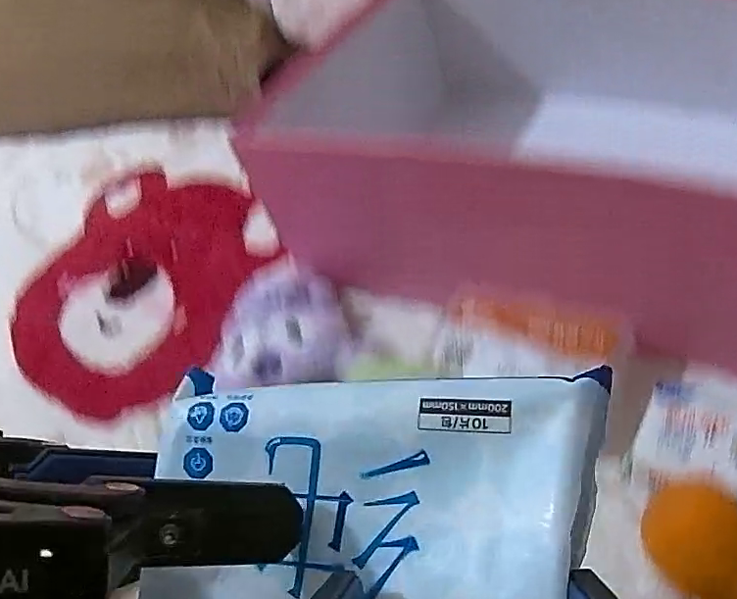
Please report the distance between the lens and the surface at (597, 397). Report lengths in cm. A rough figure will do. Its depth is about 14 cm.
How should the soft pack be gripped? Gently, without squeezing hard.
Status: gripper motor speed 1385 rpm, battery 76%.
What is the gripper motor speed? The gripper motor speed is 1385 rpm.
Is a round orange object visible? Yes
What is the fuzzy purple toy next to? The fuzzy purple toy is next to the pink box.
